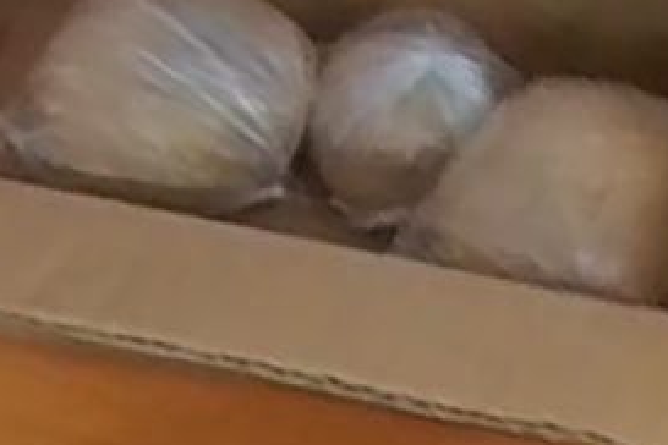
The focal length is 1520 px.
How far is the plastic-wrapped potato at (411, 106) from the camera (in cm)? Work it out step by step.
Edges: (475, 31), (332, 203)
Physical size: about 5.5 cm
Size in the image = sqrt((475 - 332)^2 + (203 - 31)^2) = 224 px
Distance = focal length * physical size / size in the image = 1520 * 5.5 / 224 = 37.3 cm
